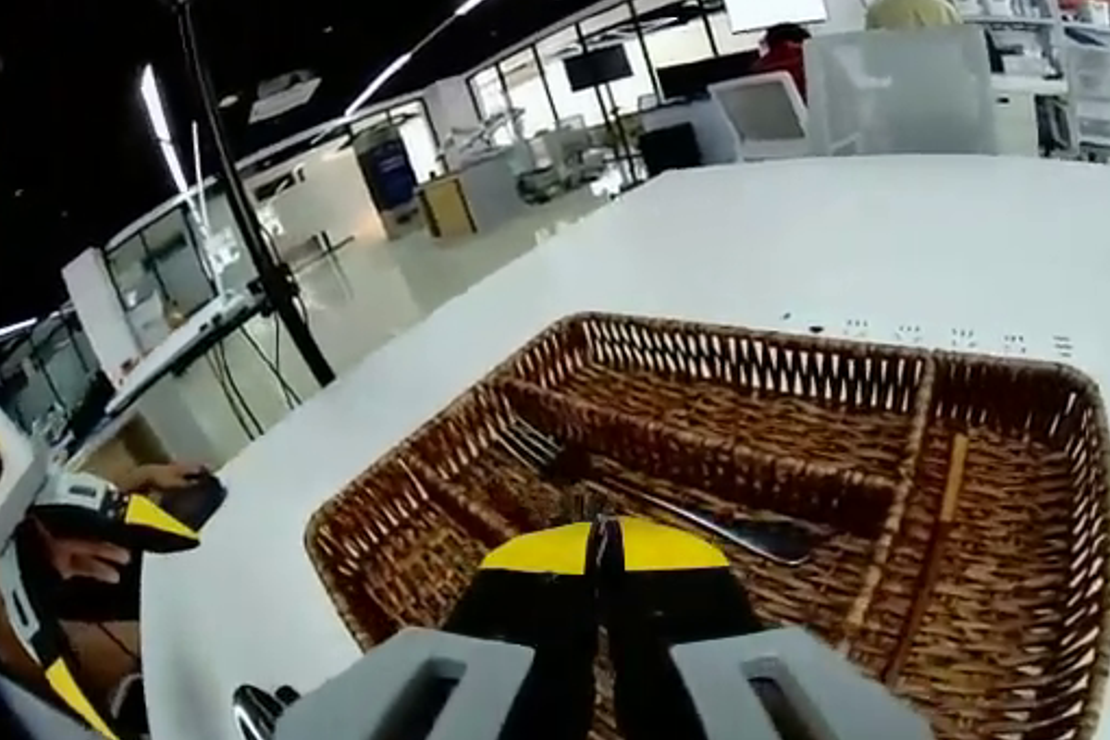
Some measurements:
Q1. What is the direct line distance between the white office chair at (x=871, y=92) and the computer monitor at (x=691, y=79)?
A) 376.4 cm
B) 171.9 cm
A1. A)

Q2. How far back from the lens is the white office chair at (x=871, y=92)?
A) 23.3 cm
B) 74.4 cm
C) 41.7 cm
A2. B)

